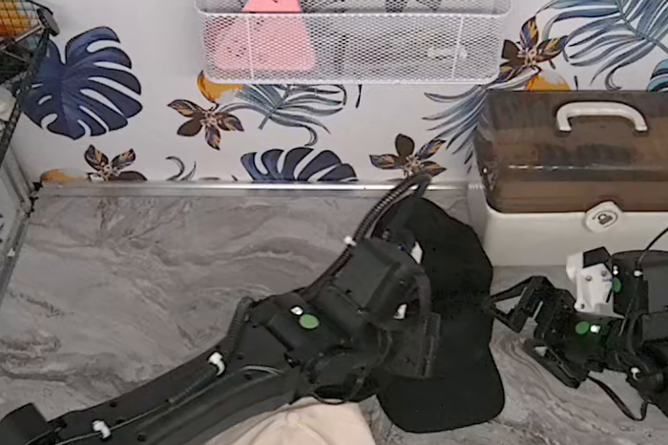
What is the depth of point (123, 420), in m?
0.483
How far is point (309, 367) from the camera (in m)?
0.569
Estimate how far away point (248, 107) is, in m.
1.144
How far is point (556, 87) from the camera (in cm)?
111.5
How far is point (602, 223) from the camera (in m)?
1.022
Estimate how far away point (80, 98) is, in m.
1.136
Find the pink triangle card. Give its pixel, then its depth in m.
(265, 36), 0.885 m
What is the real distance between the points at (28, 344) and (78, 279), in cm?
13.3
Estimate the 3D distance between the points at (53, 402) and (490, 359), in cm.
61.7
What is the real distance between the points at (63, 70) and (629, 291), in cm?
86.3
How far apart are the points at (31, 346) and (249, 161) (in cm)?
47.0
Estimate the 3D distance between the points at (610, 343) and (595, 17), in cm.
53.1
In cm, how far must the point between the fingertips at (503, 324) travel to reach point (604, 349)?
15.3
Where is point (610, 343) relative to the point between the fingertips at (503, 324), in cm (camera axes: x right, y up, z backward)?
7.3, -0.8, 14.4
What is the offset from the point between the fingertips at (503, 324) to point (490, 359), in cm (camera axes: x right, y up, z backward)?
2.0, -6.3, -15.3
